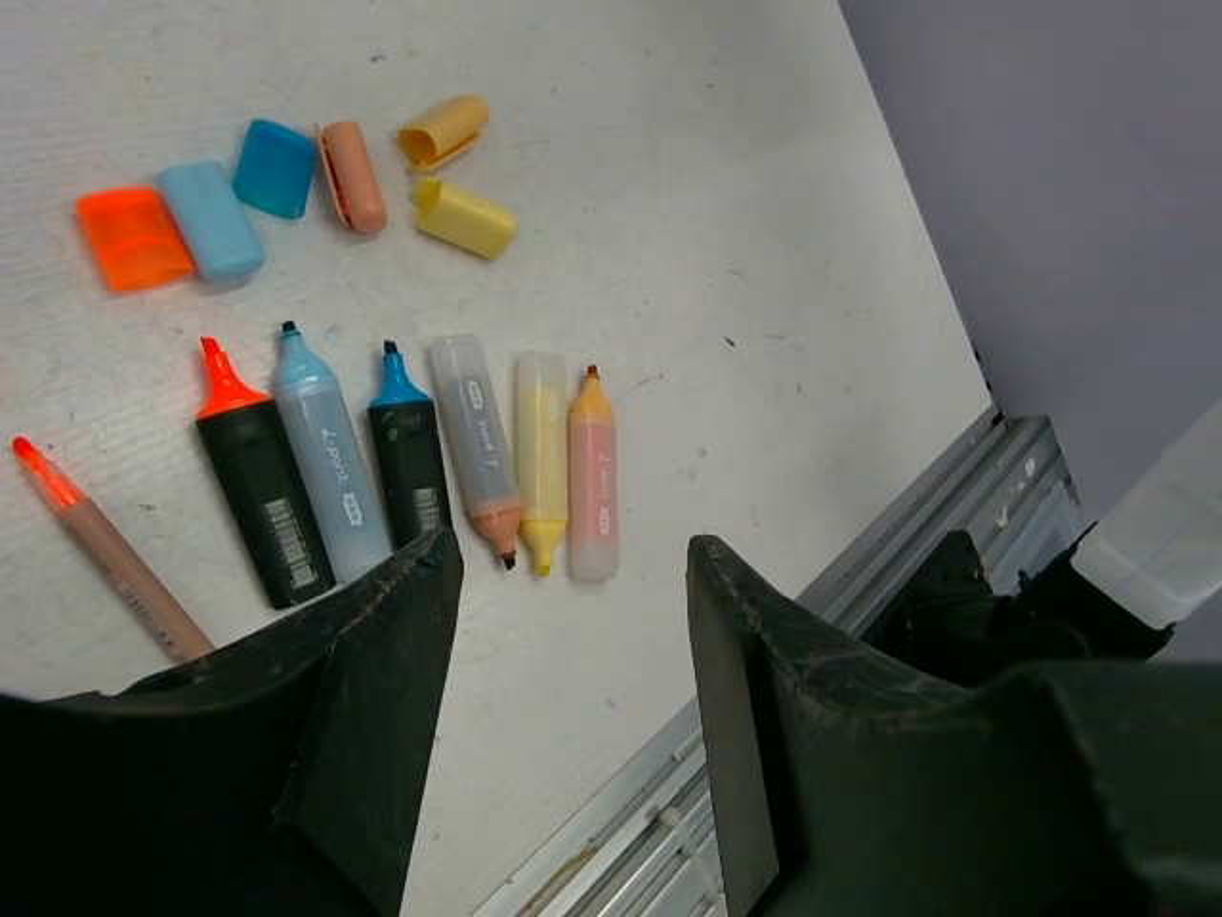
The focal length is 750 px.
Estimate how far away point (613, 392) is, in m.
0.38
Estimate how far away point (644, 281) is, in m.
0.41
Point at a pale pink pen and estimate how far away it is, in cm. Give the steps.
Position in the image: (592, 415)
Opposite edges: (593, 365), (593, 581)
Apparent size = 581 - 365 = 216 px
True size ≈ 10.4 cm
Depth = focal length · true size / apparent size = 750 · 10.4 / 216 = 36.1 cm
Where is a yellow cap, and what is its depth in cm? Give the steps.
Position in the image: (461, 218)
Opposite edges: (413, 197), (510, 238)
Apparent size = √((510 - 413)² + (238 - 197)²) = 105 px
True size ≈ 4.6 cm
Depth = focal length · true size / apparent size = 750 · 4.6 / 105 = 32.9 cm
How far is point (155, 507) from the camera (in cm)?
25.6
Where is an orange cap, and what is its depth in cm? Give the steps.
Position in the image: (138, 247)
Opposite edges: (96, 255), (170, 220)
Apparent size = √((170 - 96)² + (255 - 220)²) = 82 px
True size ≈ 2.6 cm
Depth = focal length · true size / apparent size = 750 · 2.6 / 82 = 23.8 cm
